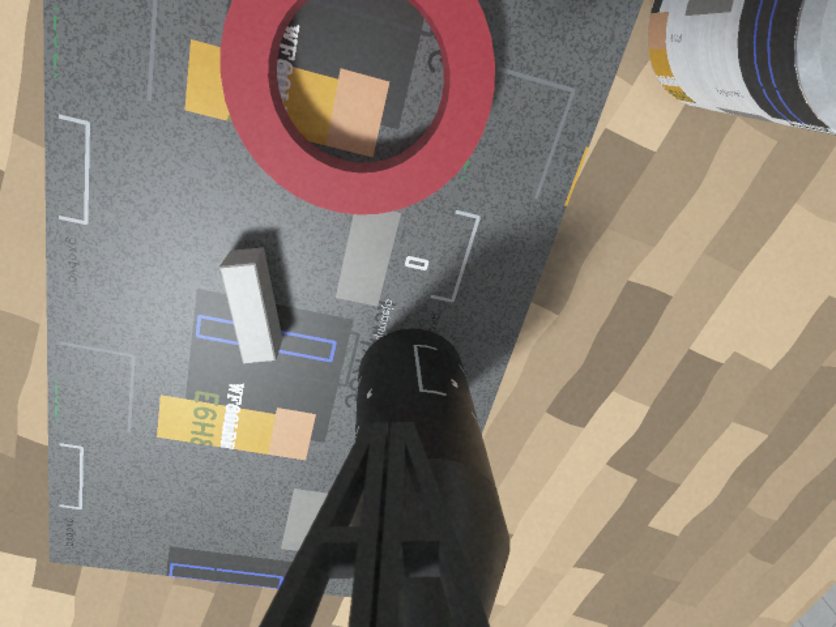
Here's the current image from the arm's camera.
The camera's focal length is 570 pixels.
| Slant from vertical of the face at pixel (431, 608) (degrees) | 26 deg |
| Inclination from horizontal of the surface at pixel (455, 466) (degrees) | 90 deg |
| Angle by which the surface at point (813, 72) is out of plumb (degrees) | 45 deg |
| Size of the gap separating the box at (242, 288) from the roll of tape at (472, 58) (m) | 0.038m |
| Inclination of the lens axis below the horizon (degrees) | 64 deg |
